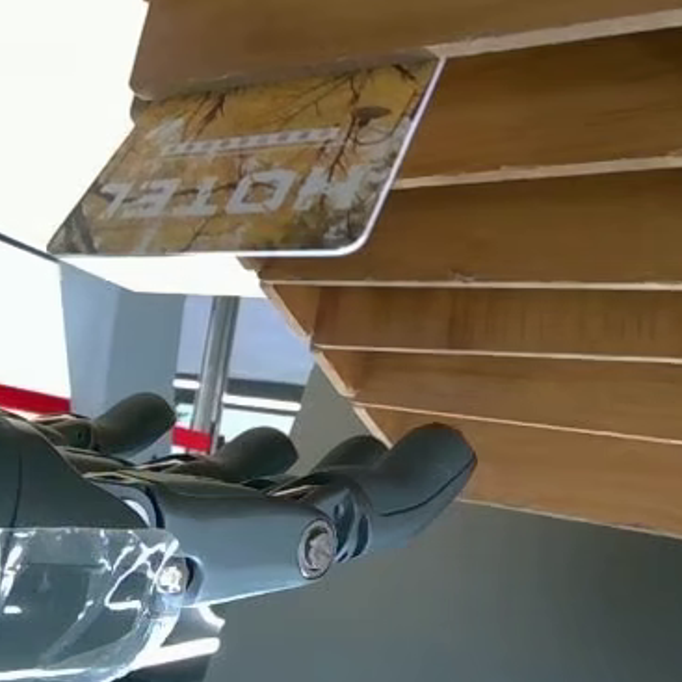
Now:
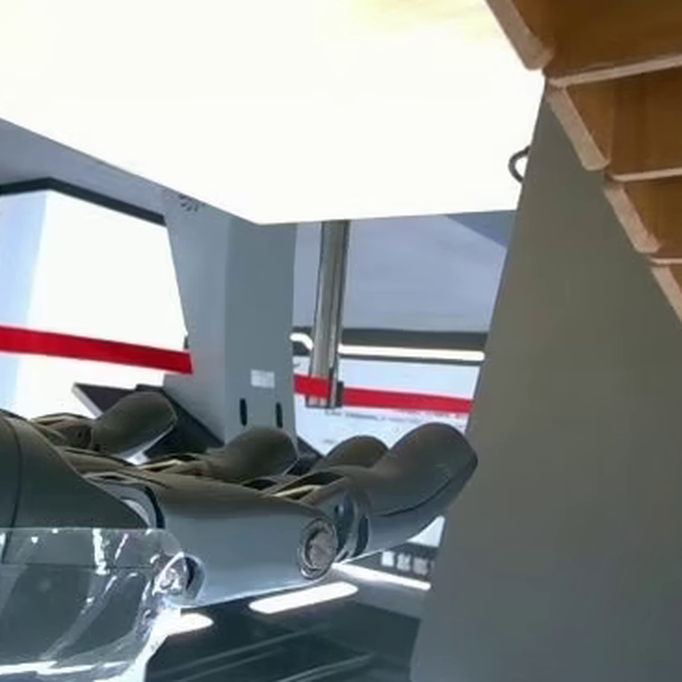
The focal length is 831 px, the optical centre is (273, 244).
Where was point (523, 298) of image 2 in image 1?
[311, 405]
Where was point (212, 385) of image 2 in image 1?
hidden
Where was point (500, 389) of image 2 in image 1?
hidden
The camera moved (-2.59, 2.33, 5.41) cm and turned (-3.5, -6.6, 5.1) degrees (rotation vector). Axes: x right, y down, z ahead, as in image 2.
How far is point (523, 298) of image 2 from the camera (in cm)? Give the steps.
Match in image 1: (311, 405)
Lens distortion: small
Without the rotation = (311, 405) rotated by (3.5, 6.6, -5.1) degrees = (419, 346)
Shift in x = 419 - 523 = -104 px
Pixels from centre = 419 - 273 = 146 px
Depth = (focal length * move right - pixels from centre * move ahead) / shift = (831 * (-2.59) - 146 * 5.41) / (-104) = (-2152.29 - 789.86) / (-104) = -2942.15 / (-104) = 28.3 cm
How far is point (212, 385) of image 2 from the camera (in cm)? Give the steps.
Match in image 1: hidden, so can't triangulate
Depth by eye ≈ 151.4 cm
